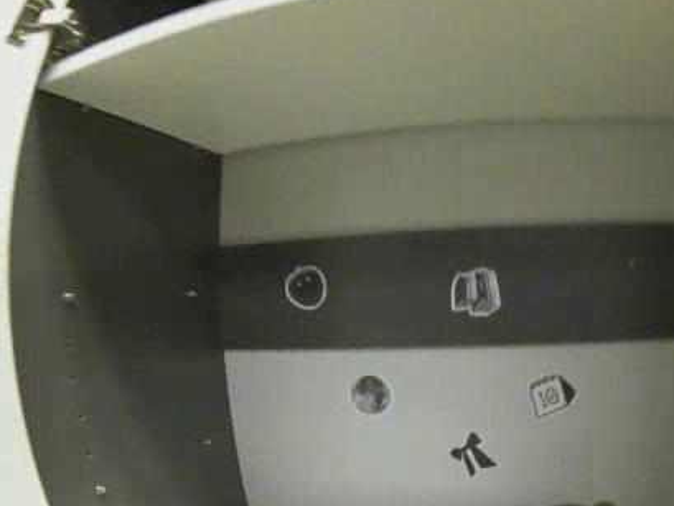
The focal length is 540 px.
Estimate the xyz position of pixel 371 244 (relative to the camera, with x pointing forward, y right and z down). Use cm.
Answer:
(50.5, 3.3, -0.9)

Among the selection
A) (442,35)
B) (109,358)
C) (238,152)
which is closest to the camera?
(442,35)

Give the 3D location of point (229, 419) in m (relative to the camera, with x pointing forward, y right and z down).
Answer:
(0.540, -0.124, 0.195)

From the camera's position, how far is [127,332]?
1.350 ft

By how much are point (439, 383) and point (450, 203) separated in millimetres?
191

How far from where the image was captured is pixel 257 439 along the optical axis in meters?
0.53

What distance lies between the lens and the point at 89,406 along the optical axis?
1.159 ft

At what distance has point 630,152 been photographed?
425 millimetres

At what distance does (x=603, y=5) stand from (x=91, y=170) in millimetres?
369

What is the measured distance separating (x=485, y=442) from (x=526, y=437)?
1.56 inches

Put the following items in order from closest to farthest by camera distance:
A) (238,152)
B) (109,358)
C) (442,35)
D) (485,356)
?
(442,35) → (109,358) → (485,356) → (238,152)

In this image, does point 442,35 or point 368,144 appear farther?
point 368,144

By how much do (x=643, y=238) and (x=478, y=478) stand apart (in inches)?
11.90

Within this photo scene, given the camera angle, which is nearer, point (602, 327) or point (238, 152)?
point (602, 327)

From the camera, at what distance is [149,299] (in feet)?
1.46

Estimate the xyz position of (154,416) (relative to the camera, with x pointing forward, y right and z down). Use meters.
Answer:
(0.424, -0.167, 0.150)

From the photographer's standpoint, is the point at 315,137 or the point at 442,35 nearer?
the point at 442,35

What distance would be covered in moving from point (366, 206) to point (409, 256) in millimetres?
70

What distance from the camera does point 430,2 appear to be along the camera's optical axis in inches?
10.08

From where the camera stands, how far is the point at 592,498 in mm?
402

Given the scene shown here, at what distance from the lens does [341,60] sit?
0.34 m

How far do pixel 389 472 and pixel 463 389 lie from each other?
12.4 cm

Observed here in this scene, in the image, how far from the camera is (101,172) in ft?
1.29
